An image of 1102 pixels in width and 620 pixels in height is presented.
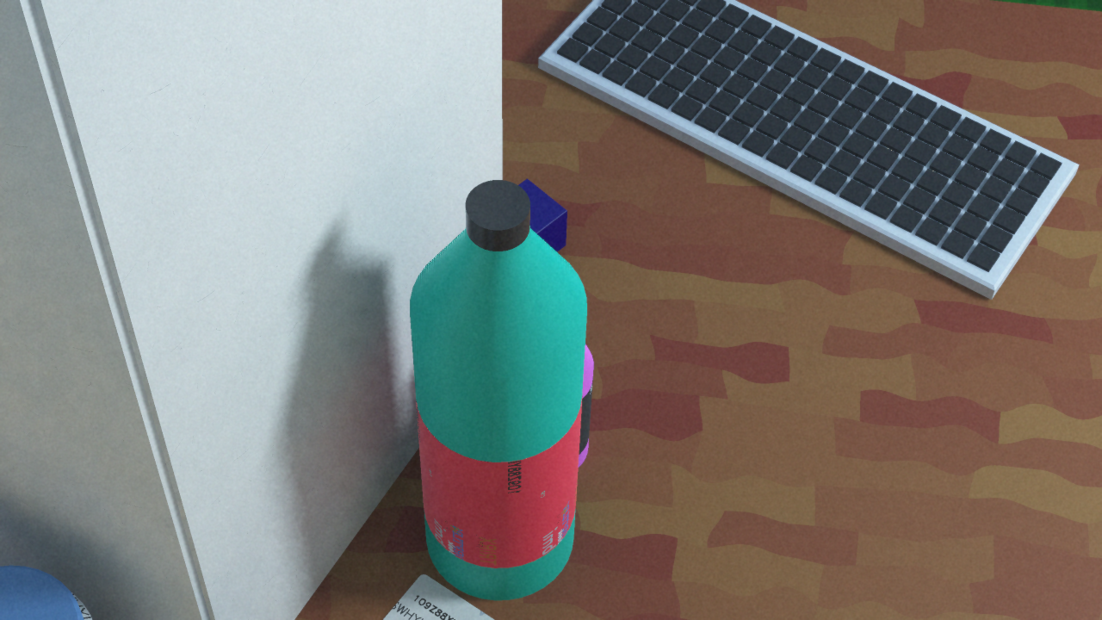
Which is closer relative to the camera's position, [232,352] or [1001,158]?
[232,352]

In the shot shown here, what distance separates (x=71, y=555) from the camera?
99.8 centimetres

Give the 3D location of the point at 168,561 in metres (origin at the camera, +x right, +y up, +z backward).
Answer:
(-0.189, -0.124, -0.924)

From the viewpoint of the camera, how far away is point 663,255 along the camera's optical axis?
1239 mm

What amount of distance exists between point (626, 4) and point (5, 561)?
0.588m

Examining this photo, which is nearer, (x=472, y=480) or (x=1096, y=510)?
(x=472, y=480)

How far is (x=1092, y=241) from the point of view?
125.2 centimetres

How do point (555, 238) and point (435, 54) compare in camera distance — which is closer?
point (435, 54)

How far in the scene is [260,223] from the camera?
820 mm

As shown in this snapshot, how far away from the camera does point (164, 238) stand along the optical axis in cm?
74.8

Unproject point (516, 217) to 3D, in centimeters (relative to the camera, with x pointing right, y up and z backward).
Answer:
(-1.6, 4.2, -85.7)

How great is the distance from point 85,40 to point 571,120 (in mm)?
690

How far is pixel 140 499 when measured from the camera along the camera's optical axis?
2.888 feet

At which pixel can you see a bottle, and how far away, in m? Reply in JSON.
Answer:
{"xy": [498, 399], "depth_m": 0.915}

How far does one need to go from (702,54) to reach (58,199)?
70.7 cm

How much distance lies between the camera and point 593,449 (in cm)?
114.9

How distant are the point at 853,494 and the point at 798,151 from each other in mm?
262

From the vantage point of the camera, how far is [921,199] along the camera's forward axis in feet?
4.097
